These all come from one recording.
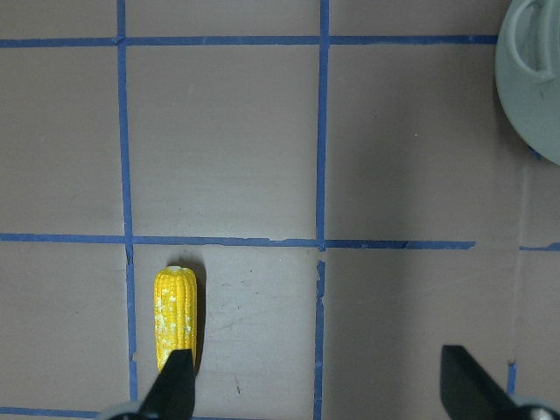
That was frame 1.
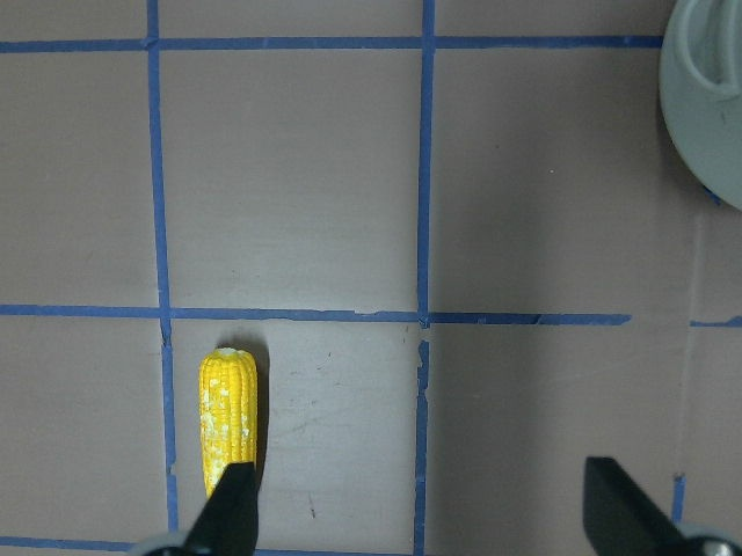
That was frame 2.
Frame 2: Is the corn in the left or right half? left
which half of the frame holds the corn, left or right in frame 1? left
